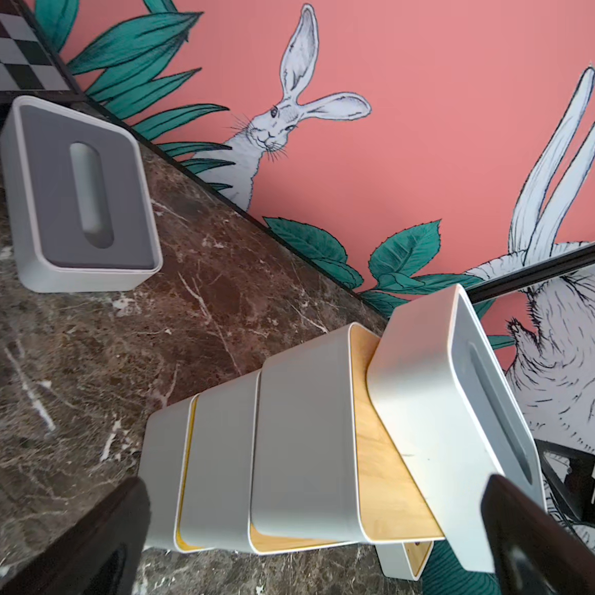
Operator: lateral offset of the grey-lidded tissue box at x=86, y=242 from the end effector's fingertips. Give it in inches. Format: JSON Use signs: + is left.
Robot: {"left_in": 9.0}
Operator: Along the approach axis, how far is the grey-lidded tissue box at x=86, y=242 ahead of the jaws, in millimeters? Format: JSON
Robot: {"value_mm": 277}
